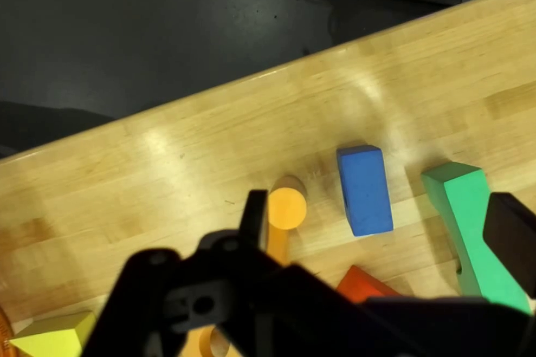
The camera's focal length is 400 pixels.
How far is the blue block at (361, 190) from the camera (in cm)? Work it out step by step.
Actual size ≈ 3.9 cm
Opposite edges: (342, 193), (387, 186)
Apparent size = sqrt((387 - 342)^2 + (193 - 186)^2) = 46 px
Depth = focal length * actual size / apparent size = 400 * 3.9 / 46 = 33.9 cm
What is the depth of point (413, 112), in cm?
41.8
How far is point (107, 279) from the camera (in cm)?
44.1
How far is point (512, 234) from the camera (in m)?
0.140
